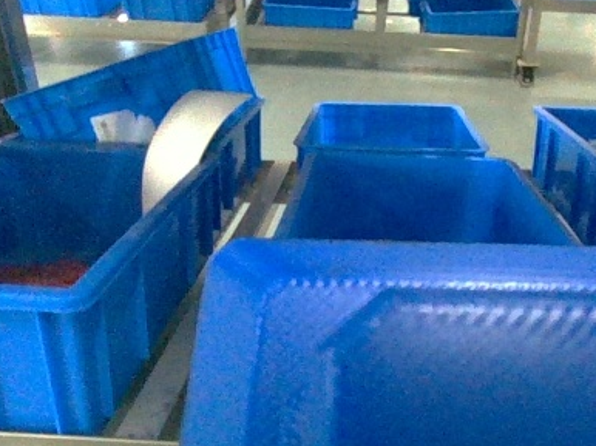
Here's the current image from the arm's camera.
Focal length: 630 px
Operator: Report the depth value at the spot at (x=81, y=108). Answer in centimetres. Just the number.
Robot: 101.7
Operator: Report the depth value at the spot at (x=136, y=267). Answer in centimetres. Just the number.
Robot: 65.1
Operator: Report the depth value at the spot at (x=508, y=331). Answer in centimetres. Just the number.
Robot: 8.1
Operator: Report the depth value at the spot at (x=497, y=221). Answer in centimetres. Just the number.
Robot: 94.1
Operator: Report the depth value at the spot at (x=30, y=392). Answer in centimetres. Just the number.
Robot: 57.1
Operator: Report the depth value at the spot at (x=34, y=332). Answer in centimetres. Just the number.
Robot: 54.1
